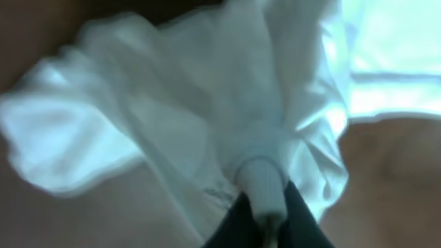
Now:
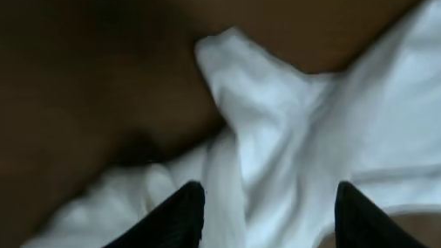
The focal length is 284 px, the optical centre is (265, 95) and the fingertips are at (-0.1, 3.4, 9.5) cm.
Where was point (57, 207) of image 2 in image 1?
[28, 66]
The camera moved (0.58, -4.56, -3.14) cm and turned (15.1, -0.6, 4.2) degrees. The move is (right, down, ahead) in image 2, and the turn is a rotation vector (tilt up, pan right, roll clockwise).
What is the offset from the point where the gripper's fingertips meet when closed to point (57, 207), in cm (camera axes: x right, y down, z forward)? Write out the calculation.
Match in image 1: (28, 66)
Lens distortion: small
With the camera's turn undone = (28, 66) rotated by (-15.1, 0.6, -4.2) degrees = (31, 159)
Disparity in y = 159 - 207 = -48 px
Pixels from centre = 159 - 95 = 64 px
Depth = (focal length * move down - pixels from centre * move ahead) / disparity = (284 * (-4.56) - 64 * (-3.14)) / (-48) = (-1295.04 - (-200.96)) / (-48) = -1094.08 / (-48) = 22.8 cm
Right of the camera: about -16.9 cm
Down from the camera: about 9.1 cm
From the fingertips = (right, down, depth) - fingertips = (-16.9, 9.1, 22.8) - (-0.1, 3.4, 9.5) = (-16.8, 5.7, 13.3) cm
Between the fingers? no
